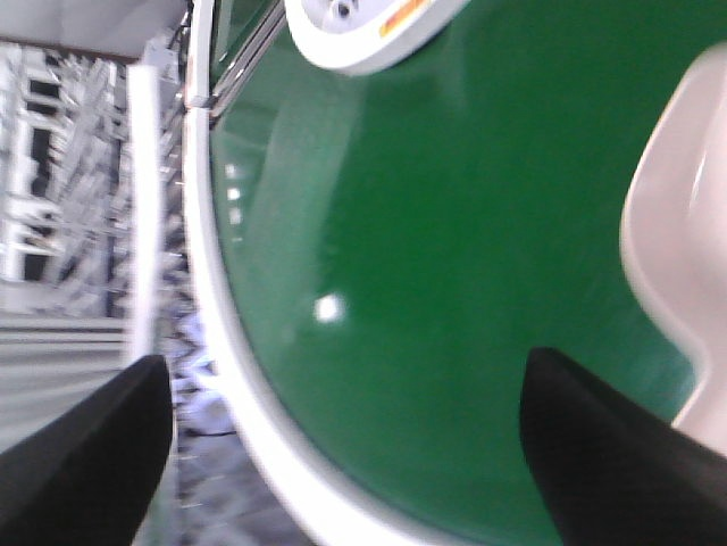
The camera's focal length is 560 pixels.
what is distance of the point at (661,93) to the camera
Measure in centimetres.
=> Roughly 36.5 centimetres.
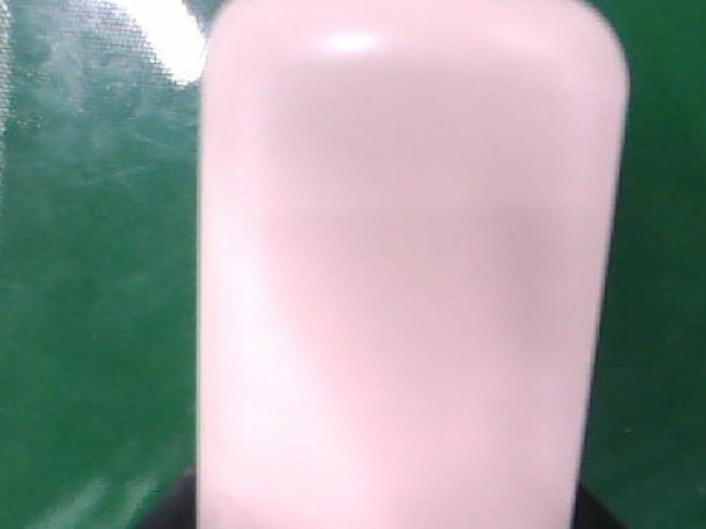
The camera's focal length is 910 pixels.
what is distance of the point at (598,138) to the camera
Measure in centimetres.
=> Roughly 8.7 centimetres.
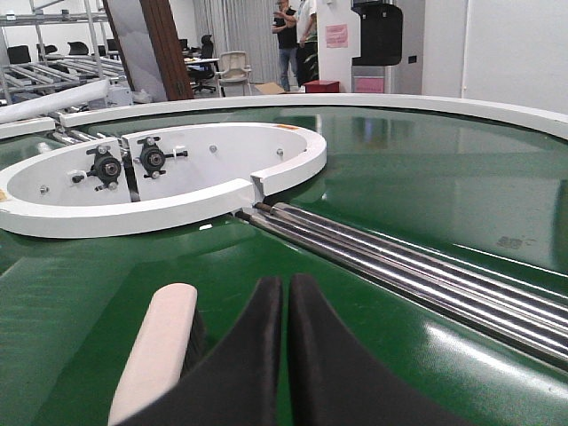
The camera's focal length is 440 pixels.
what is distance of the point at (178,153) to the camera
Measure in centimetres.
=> Roughly 113.2 centimetres.
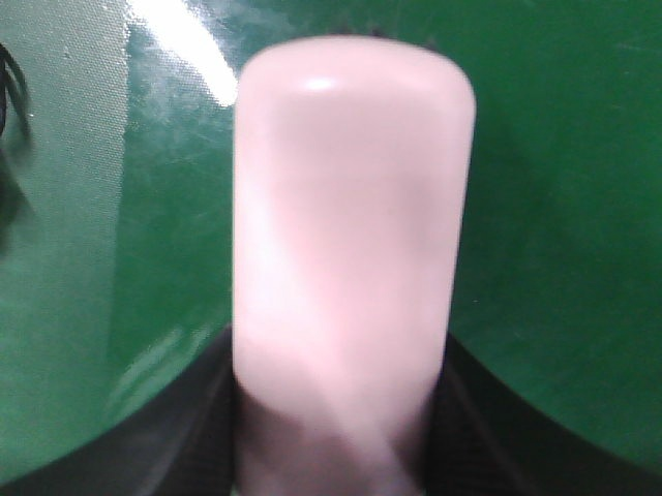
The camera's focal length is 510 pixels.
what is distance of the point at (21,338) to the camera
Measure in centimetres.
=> Roughly 24.5 centimetres.
